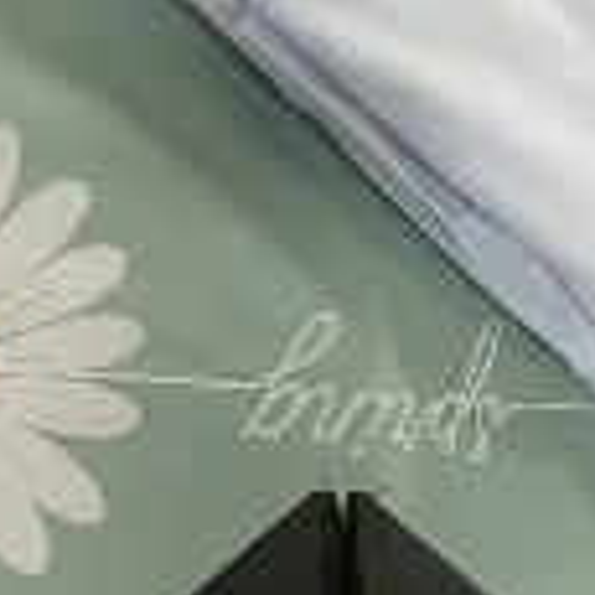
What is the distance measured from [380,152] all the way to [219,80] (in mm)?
54

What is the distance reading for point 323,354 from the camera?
0.357 m

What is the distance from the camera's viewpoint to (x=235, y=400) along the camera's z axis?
0.340 m

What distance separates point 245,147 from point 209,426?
0.077 m

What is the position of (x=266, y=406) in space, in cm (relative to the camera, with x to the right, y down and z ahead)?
(-0.9, 3.0, 34.6)

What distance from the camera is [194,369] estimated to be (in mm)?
333

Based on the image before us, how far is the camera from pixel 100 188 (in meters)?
0.320

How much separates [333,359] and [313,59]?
8.5 cm

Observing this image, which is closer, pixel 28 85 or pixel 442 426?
pixel 28 85

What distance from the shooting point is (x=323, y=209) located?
0.360m

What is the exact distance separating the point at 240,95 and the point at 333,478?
0.366ft

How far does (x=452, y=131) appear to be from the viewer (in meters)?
0.350

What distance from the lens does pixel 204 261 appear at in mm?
336

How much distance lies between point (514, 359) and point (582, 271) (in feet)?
0.140

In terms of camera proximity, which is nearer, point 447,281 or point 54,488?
point 54,488

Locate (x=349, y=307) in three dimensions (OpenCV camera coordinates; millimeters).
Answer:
(15, 3, 363)

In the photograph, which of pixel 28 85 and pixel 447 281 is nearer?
pixel 28 85

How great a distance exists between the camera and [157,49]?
331mm

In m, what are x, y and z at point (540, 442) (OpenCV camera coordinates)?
(0.080, 0.048, 0.407)

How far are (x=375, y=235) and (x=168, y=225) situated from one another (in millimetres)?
70

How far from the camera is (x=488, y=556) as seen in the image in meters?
0.391
